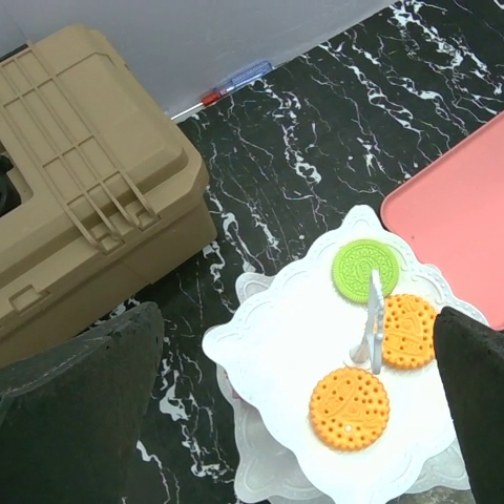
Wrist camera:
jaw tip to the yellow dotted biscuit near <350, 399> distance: 14.3 cm
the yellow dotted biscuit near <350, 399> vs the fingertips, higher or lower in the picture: lower
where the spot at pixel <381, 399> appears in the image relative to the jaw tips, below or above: below
